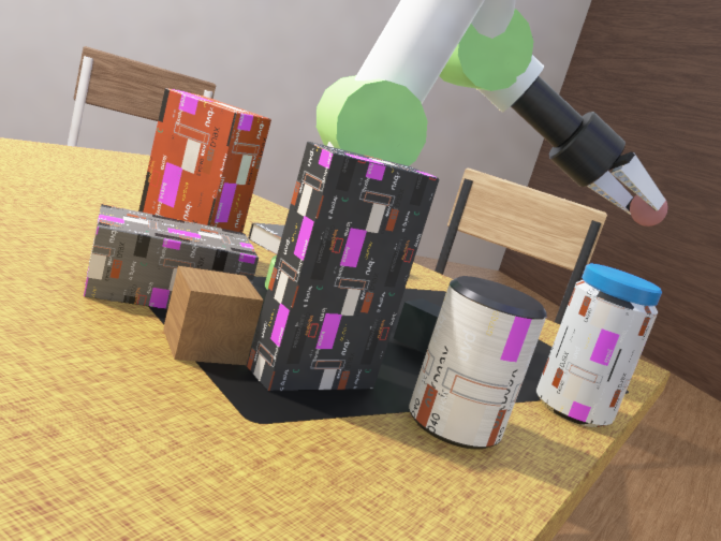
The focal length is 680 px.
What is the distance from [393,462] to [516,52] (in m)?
0.488

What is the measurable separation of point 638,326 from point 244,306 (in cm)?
32.8

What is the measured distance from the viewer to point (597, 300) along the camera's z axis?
1.870 ft

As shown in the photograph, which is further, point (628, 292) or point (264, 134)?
point (264, 134)

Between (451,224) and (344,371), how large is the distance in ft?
4.961

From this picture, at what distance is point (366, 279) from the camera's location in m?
0.498

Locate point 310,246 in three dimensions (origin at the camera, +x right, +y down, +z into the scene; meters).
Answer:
(-0.033, -0.016, 0.462)

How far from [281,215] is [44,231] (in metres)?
0.460

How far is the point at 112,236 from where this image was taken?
1.807 feet

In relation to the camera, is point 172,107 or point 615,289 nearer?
point 615,289

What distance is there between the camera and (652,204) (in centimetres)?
76.5

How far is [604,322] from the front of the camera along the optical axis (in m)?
0.567

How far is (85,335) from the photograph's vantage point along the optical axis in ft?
1.622

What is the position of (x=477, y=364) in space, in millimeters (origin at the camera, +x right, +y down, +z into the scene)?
(81, 65, 467)

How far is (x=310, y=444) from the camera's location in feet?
1.418

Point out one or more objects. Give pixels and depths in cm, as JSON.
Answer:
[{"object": "cube", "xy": [211, 317], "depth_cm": 49.6}, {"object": "box", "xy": [204, 161], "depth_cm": 69.8}, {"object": "ball", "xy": [646, 213], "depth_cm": 77.9}, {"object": "can", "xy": [475, 362], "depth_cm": 46.7}]

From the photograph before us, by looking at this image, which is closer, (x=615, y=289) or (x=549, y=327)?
(x=615, y=289)

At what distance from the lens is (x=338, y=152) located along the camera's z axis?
1.493 ft
